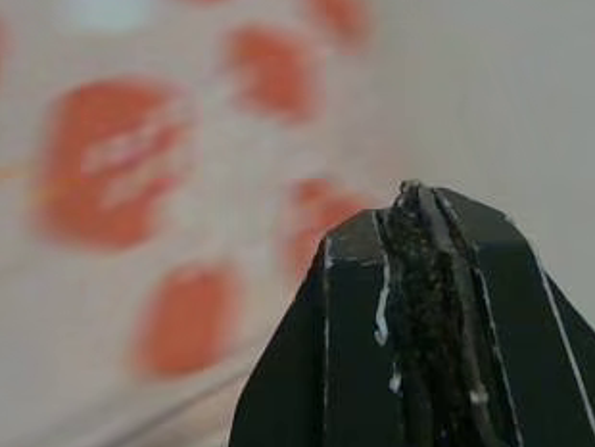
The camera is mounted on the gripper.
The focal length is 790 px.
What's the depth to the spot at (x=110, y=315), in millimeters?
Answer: I'd say 335 mm.
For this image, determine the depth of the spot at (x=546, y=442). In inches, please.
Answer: Maybe 2.5 in.
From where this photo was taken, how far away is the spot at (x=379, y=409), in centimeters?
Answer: Depth: 6.7 cm.
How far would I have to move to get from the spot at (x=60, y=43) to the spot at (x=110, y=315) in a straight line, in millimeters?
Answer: 147 mm or so.
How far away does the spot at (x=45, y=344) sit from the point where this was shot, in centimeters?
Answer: That's 32.8 cm.
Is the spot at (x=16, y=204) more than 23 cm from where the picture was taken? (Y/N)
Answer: Y.
